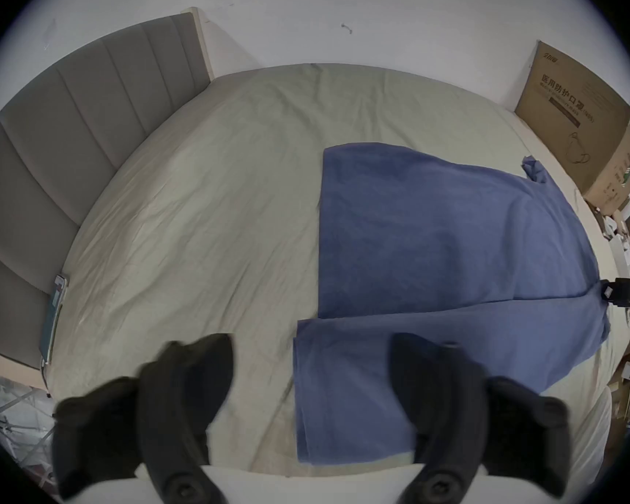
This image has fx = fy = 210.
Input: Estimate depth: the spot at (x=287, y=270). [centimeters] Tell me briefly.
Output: The distance between the lens and the spot at (x=287, y=270) is 19.3 cm.
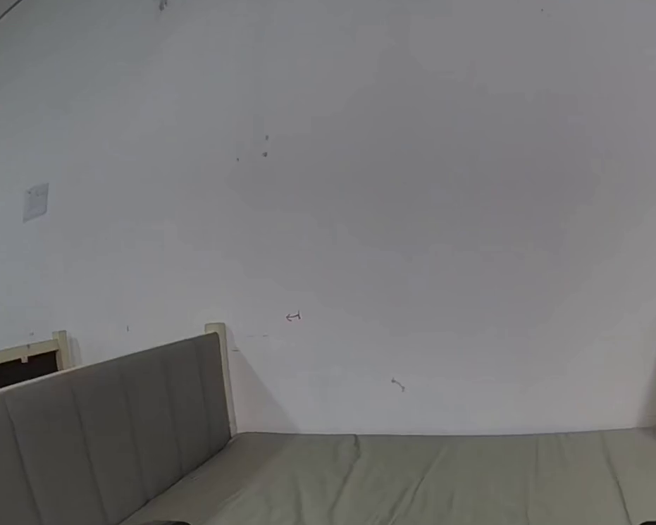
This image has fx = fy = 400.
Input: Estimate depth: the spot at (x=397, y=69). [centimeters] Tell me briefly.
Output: The distance between the lens and the spot at (x=397, y=69) is 123.4 cm.
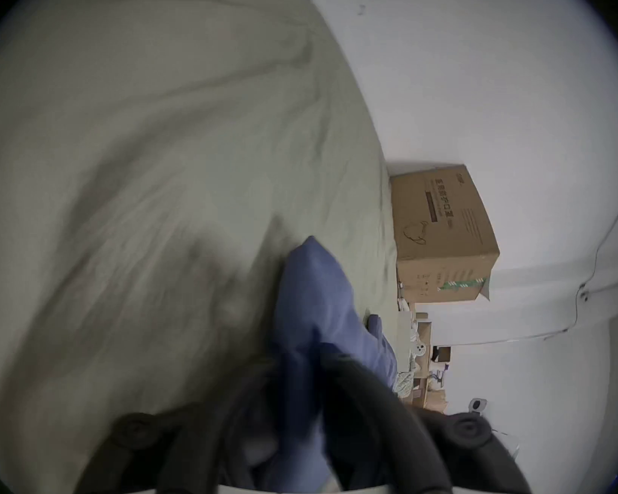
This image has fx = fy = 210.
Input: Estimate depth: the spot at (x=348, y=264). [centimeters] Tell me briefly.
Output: The distance between the lens and the spot at (x=348, y=264) is 25.9 cm.
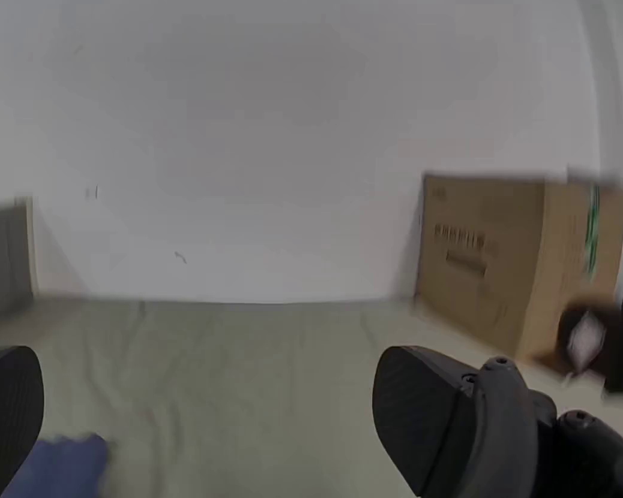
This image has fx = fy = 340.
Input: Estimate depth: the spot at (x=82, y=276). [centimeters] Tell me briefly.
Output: The distance between the lens and the spot at (x=82, y=276) is 105.5 cm.
